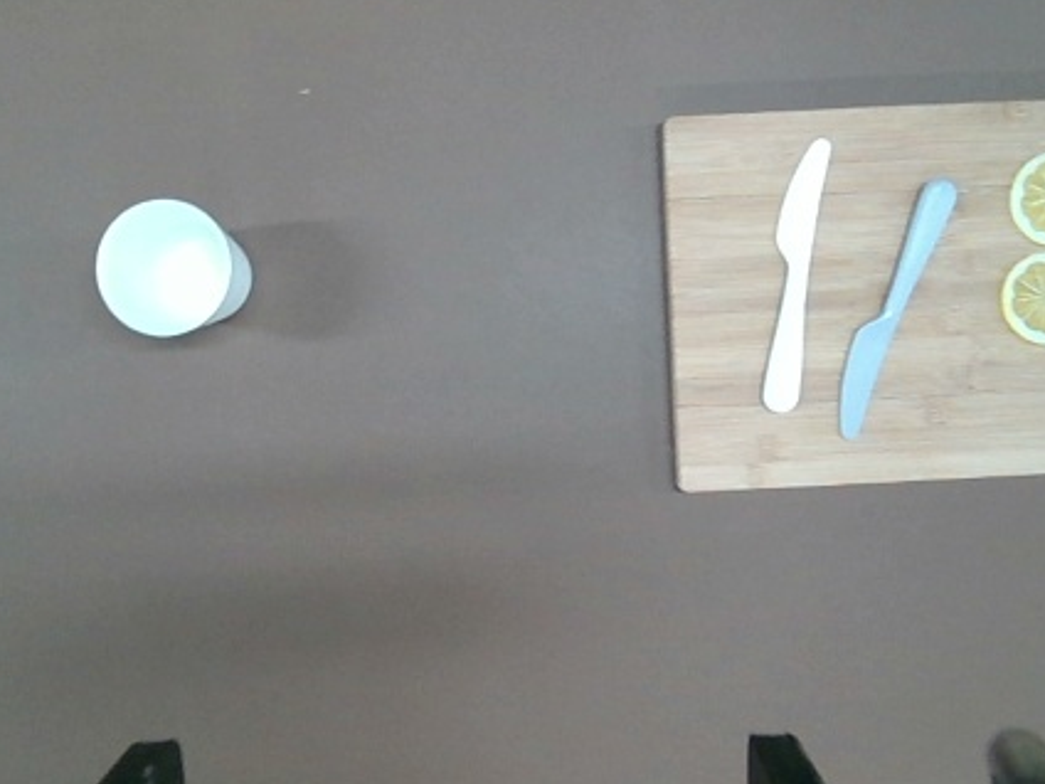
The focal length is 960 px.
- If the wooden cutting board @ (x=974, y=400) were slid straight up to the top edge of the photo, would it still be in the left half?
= no
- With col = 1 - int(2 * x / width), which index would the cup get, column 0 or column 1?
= column 1
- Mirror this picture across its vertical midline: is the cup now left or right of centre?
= right
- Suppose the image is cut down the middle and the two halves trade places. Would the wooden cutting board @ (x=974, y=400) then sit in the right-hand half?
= no
